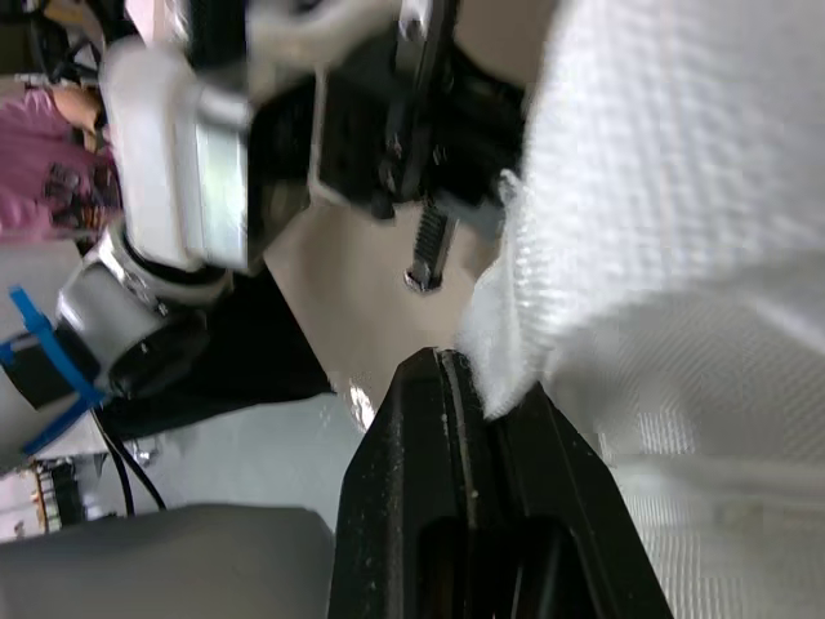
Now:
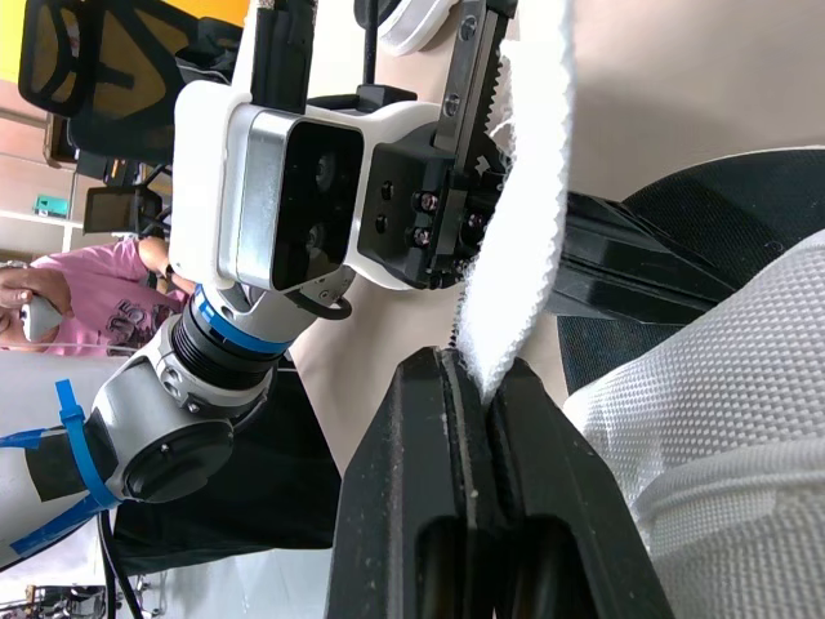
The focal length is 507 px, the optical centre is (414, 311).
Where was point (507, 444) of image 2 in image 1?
on the gripper
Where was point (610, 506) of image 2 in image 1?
on the gripper
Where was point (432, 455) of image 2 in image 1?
on the gripper
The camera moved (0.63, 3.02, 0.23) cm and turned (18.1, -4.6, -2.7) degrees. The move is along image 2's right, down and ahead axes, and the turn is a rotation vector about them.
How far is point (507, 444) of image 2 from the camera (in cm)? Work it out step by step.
Match in image 1: it moves with the camera, so can't triangulate
Estimated depth ≈ 6.3 cm
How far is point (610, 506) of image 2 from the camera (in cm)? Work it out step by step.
Match in image 1: it moves with the camera, so can't triangulate
Estimated depth ≈ 6.0 cm
